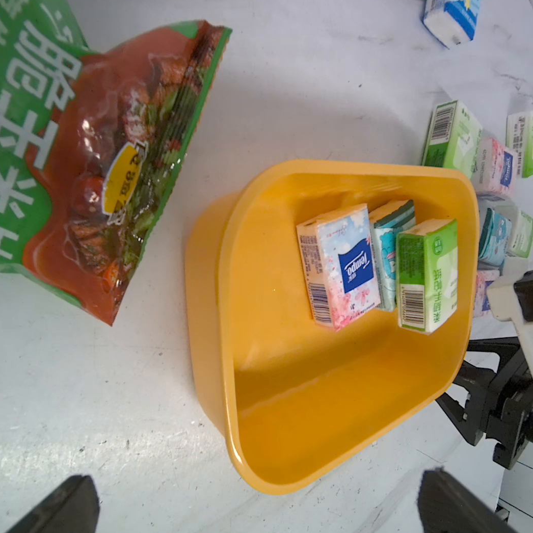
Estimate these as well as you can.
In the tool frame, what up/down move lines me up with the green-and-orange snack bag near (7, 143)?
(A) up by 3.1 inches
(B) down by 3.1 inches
(A) up by 3.1 inches
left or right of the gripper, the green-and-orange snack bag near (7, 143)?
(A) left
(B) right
(A) left
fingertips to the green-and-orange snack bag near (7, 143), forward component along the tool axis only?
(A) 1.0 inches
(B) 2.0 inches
(B) 2.0 inches
